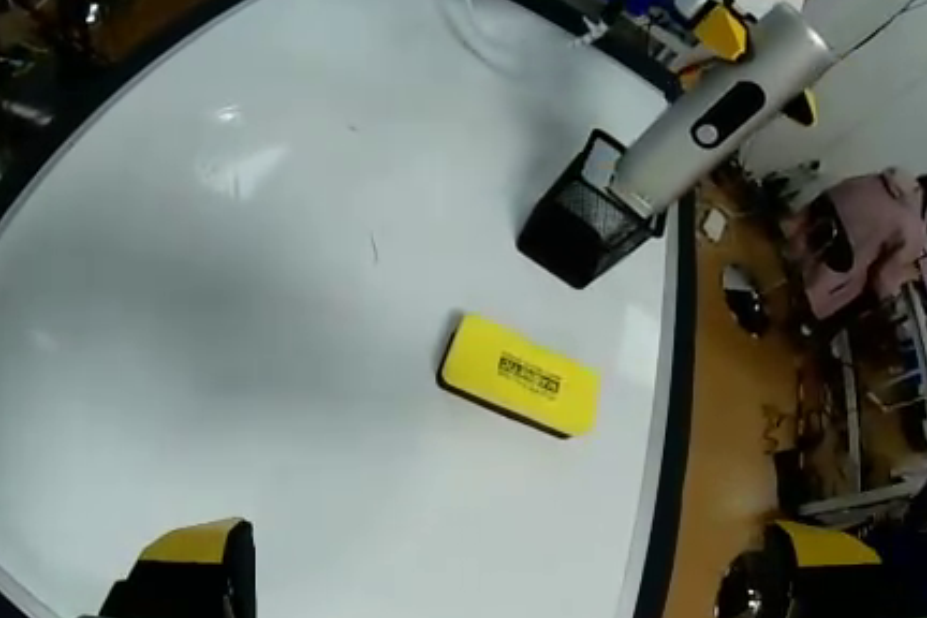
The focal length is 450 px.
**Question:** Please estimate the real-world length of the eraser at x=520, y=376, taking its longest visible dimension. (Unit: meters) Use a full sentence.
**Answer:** The estimated length of the eraser at x=520, y=376 is 0.114 m.

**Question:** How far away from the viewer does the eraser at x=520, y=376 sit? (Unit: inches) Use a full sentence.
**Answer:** In this image, the depth of the eraser at x=520, y=376 is roughly 11.7 in.

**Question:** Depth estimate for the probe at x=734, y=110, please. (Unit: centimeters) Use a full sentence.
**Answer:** Relative to the camera, the probe at x=734, y=110 sits at a depth of 22.4 cm.

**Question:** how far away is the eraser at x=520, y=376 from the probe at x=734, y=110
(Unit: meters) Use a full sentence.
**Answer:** Measured point to point, the probe at x=734, y=110 and the eraser at x=520, y=376 are 0.220 m apart.

